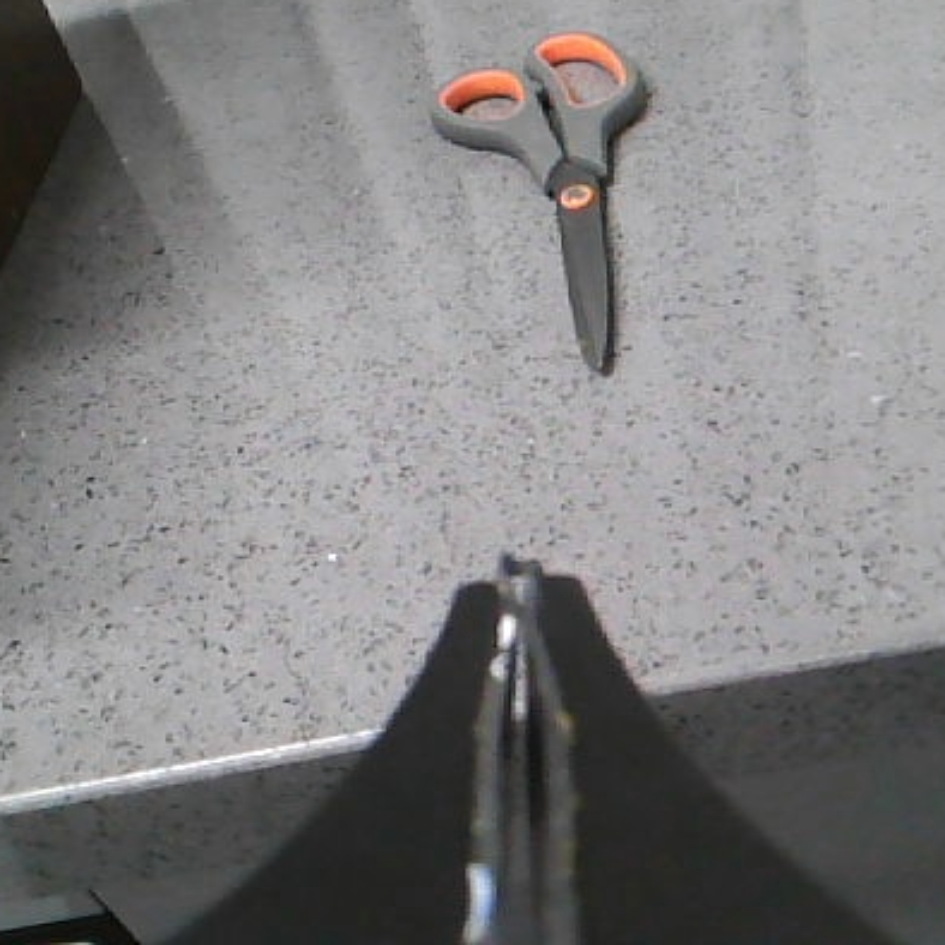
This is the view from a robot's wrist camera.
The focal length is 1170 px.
1. Distance between end-effector fingertips and the scissors near 555,130 (mm)? Roughly is fine.
about 332mm
